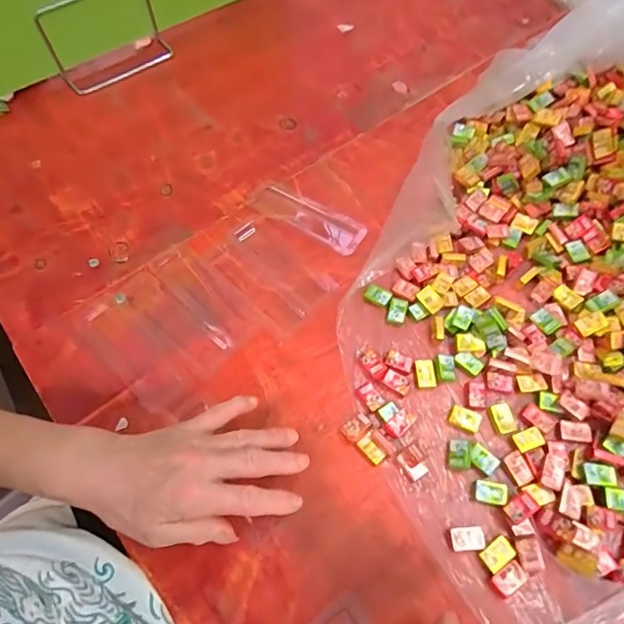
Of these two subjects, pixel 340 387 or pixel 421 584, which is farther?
pixel 340 387

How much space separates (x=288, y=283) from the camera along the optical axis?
1.577 ft

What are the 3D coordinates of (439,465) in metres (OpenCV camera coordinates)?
(0.110, 0.133, 0.390)

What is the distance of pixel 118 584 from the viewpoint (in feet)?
1.108

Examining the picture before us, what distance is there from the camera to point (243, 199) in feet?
1.726

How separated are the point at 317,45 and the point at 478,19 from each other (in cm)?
26.5

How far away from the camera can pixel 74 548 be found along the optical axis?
335mm

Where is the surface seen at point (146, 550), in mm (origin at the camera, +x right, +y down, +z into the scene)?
(-131, 188, 356)

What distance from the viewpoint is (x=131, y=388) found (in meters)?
0.420

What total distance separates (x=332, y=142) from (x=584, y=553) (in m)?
0.493

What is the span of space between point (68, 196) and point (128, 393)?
0.880 ft

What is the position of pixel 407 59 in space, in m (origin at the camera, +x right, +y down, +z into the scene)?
(0.138, -0.362, 0.646)

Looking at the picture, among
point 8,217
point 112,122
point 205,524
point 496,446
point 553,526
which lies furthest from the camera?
point 112,122

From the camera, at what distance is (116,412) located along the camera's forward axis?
416 millimetres

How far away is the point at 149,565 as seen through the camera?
1.158ft

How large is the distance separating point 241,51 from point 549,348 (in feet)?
1.879

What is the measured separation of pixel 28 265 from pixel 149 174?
17.1 cm

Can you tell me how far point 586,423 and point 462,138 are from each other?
355mm

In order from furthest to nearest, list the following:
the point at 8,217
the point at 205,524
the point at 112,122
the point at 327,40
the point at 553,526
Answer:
the point at 327,40 → the point at 112,122 → the point at 8,217 → the point at 553,526 → the point at 205,524

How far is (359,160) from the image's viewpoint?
1.880ft

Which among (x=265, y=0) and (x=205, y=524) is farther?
(x=265, y=0)

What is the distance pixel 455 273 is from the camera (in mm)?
479

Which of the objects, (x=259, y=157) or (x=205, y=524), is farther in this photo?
(x=259, y=157)
